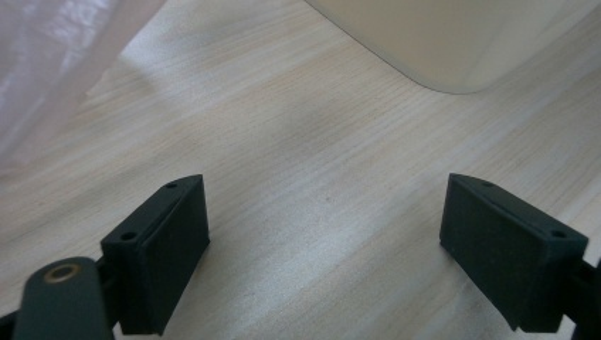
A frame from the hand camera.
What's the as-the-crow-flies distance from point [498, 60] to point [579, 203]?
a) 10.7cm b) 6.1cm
b
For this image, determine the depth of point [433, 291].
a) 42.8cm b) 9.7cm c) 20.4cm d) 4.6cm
b
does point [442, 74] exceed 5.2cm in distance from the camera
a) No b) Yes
b
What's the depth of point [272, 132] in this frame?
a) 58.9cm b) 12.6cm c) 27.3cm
b
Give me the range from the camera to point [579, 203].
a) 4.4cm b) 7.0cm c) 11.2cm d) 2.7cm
c
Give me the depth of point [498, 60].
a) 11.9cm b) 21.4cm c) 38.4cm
a
